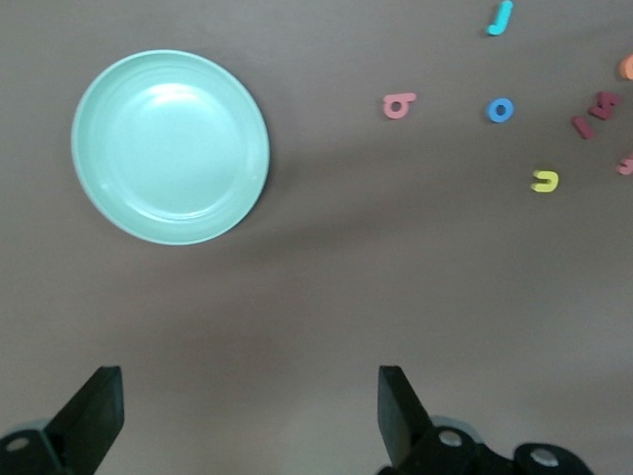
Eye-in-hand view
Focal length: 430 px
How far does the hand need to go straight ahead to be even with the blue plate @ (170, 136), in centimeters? 30.1cm
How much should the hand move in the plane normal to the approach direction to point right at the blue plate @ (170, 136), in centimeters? Left: 10.5cm, up: 11.5cm
